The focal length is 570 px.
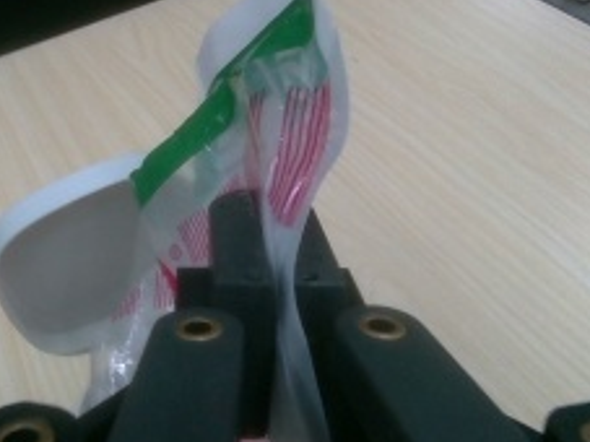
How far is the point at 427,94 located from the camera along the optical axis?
47.4 cm

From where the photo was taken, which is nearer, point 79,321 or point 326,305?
point 326,305

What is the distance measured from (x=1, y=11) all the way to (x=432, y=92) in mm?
879

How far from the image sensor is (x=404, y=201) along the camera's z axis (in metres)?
0.40

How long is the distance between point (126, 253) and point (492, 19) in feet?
1.54

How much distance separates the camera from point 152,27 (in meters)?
0.52

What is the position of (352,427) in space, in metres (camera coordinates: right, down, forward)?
(0.006, 0.025, 0.071)

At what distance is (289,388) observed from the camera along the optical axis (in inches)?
3.08

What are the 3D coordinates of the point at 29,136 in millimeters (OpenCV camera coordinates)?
(-210, -67, 419)

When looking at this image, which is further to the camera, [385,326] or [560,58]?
[560,58]

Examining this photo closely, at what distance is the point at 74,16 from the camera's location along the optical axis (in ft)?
3.49

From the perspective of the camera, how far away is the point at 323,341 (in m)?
0.08

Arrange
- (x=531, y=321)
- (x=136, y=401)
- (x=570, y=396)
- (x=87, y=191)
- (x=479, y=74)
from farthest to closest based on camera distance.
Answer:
(x=479, y=74)
(x=531, y=321)
(x=570, y=396)
(x=87, y=191)
(x=136, y=401)

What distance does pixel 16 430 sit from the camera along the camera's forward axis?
0.181 ft

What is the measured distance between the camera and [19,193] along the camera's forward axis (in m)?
0.38

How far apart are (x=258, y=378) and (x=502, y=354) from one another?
0.29m

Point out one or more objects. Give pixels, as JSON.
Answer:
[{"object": "green strip", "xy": [224, 118]}]

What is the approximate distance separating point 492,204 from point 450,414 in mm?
367
